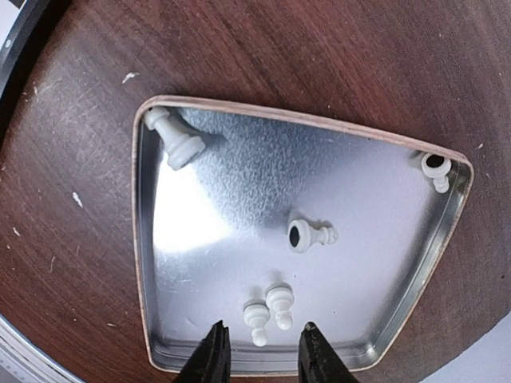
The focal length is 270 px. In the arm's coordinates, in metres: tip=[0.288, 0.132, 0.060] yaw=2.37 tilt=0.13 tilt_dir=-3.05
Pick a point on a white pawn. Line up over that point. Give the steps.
White pawn: at (279, 298)
Going straight down, the gripper lands at: (255, 264)
Gap right in the picture: about 0.012 m
Gap up in the picture: about -0.021 m
Picture right, in the arm's axes = (cos(yaw), sin(yaw)) = (cos(2.37), sin(2.37)) = (-0.717, 0.697)
Picture up, in the arm's axes = (-sin(yaw), cos(yaw)) = (-0.697, -0.717)
Move = gap right * picture right + gap up * picture up = 0.012 * (-0.717, 0.697) + (-0.021) * (-0.697, -0.717) = (0.006, 0.023) m
Goal = tip + move = (0.288, 0.132) + (0.006, 0.023) = (0.294, 0.155) m
Distance to move = sqrt(0.006^2 + 0.023^2) = 0.024 m
Already lined up (within 0.02 m)? 0.024 >= 0.02, so no
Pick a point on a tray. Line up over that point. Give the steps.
Tray: at (211, 219)
Going straight down, the gripper lands at: (255, 264)
Gap right in the picture: about -0.020 m
Gap up in the picture: about 0.028 m
Picture right, in the arm's axes = (cos(yaw), sin(yaw)) = (cos(2.37), sin(2.37)) = (-0.717, 0.697)
Picture up, in the arm's axes = (-sin(yaw), cos(yaw)) = (-0.697, -0.717)
Move = gap right * picture right + gap up * picture up = -0.020 * (-0.717, 0.697) + 0.028 * (-0.697, -0.717) = (-0.005, -0.034) m
Goal = tip + move = (0.288, 0.132) + (-0.005, -0.034) = (0.283, 0.098) m
Distance to move = sqrt((-0.005)^2 + (-0.034)^2) = 0.034 m
Already lined up (within 0.02 m)? 0.034 >= 0.02, so no
